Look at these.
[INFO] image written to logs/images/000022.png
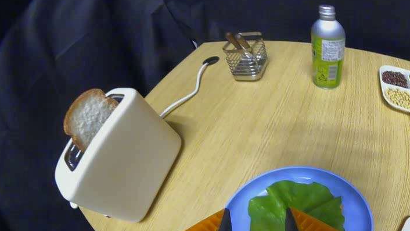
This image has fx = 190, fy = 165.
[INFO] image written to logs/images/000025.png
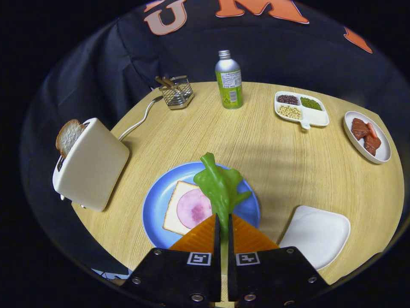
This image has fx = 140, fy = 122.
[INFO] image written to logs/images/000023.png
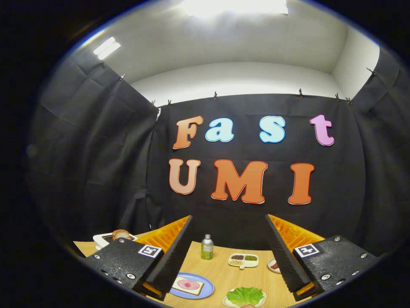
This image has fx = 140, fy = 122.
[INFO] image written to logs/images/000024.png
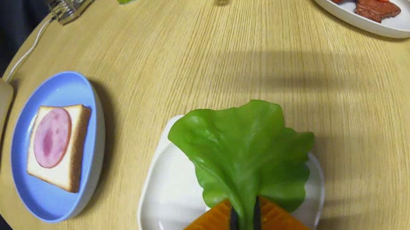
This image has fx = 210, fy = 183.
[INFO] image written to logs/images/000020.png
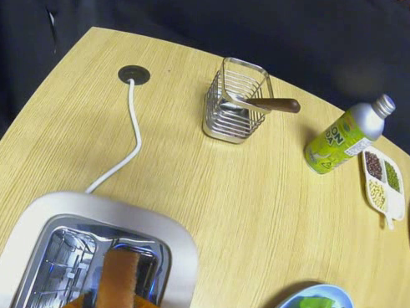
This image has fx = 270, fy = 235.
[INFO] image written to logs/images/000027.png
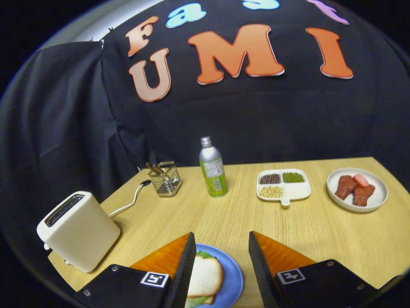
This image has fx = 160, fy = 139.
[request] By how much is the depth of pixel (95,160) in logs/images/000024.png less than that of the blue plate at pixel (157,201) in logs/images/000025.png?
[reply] 7.1 centimetres.
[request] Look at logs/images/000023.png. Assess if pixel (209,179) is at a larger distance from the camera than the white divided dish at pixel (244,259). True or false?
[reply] True.
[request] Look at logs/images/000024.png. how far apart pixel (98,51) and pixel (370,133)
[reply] 38.5 centimetres.
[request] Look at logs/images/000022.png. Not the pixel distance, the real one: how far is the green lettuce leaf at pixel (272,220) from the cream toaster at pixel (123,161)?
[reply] 23.1 centimetres.
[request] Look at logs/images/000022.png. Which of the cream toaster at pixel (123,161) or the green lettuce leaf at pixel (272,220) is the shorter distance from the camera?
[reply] The green lettuce leaf.
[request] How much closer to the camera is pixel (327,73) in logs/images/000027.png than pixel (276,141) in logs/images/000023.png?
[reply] 47.4 centimetres.
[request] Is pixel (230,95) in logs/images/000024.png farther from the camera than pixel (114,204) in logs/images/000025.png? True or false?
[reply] False.
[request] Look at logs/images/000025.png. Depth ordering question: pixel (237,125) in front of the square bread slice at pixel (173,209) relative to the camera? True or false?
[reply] False.
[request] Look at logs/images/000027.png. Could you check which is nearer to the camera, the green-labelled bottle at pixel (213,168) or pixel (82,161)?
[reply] The green-labelled bottle at pixel (213,168).
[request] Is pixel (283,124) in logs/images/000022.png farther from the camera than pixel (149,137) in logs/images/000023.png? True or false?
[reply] False.
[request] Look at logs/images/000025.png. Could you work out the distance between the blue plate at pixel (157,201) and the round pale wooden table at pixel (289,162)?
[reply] 27.8 centimetres.
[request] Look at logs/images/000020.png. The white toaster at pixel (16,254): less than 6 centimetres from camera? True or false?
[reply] False.
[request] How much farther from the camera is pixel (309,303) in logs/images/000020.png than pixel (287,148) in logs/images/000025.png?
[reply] 5.3 centimetres.
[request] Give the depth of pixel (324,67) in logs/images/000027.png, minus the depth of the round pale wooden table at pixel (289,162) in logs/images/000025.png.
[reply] 16.5 centimetres.
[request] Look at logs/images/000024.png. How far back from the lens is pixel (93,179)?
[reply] 17.3 centimetres.
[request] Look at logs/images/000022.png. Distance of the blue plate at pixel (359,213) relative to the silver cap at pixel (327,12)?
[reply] 35.7 centimetres.
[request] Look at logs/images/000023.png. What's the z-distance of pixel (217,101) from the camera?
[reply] 127.5 centimetres.
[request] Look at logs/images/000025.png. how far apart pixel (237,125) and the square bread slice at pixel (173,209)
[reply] 26.7 centimetres.
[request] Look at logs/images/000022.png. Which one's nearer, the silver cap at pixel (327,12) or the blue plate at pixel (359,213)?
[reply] The blue plate.
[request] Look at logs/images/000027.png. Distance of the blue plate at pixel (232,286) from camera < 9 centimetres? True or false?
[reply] False.
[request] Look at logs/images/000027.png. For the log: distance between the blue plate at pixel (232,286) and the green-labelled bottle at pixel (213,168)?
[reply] 34.1 centimetres.
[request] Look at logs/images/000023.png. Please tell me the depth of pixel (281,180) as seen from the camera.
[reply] 79.1 centimetres.
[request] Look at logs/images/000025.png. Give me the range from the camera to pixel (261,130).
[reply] 31.3 centimetres.
